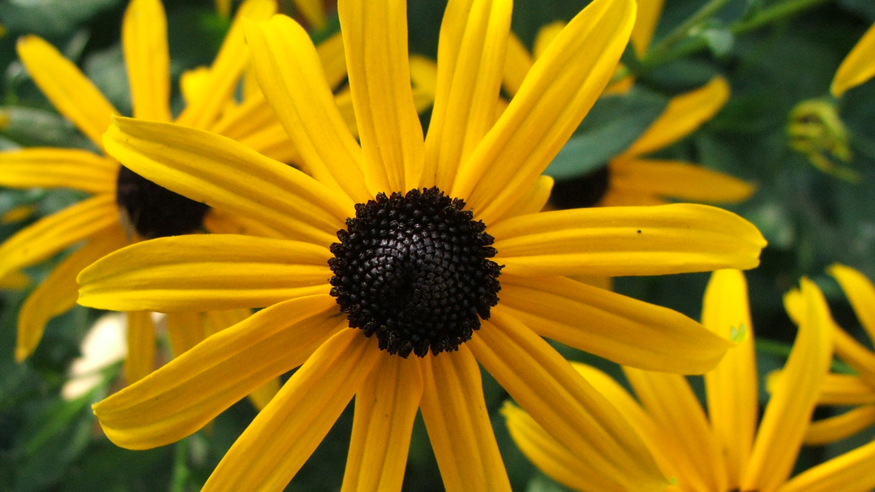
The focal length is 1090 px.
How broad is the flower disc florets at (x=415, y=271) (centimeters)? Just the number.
1.6
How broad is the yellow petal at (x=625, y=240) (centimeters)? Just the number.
0.6
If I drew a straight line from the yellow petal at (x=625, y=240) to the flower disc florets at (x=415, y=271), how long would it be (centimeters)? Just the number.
2.0
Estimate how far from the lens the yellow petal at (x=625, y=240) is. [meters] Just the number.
0.105
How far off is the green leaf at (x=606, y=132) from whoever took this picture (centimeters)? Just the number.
14.4
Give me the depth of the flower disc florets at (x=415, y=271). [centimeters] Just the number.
10.3
